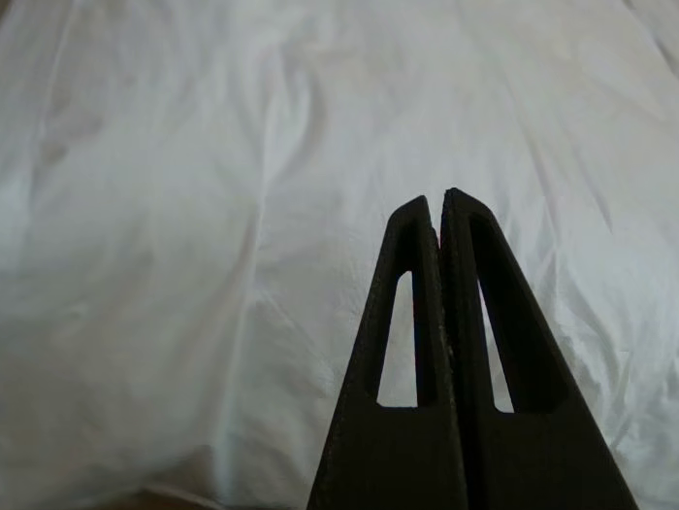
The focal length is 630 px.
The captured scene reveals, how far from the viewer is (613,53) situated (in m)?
1.227

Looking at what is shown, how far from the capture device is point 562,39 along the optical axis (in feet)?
3.514

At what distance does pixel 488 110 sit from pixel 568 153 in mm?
146

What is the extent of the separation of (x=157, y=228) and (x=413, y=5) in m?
0.464

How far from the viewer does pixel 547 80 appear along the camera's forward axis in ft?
2.962

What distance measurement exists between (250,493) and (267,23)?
46.7 cm

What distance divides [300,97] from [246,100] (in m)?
0.051

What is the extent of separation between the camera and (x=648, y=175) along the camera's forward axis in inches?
36.77

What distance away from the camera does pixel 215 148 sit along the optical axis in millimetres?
505

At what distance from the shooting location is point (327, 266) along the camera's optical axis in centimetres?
55.3

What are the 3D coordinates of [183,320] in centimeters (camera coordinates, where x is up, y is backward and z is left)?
(-5.3, -53.0, 12.6)

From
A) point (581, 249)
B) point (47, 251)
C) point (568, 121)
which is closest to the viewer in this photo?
point (47, 251)

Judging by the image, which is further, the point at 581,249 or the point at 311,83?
the point at 581,249

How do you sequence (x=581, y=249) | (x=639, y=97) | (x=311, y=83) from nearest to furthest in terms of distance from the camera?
1. (x=311, y=83)
2. (x=581, y=249)
3. (x=639, y=97)

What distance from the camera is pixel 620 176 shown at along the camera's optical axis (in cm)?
85.5

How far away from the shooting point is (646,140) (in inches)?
40.44

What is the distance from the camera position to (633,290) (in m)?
0.727

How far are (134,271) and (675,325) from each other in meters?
0.651

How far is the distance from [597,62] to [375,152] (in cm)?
74.8

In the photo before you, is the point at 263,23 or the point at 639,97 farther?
the point at 639,97

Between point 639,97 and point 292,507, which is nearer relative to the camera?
point 292,507

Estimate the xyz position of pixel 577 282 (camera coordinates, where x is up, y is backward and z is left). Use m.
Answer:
(-0.029, -0.669, -0.259)

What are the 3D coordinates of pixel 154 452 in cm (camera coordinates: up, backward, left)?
(-18.2, -60.1, 16.9)
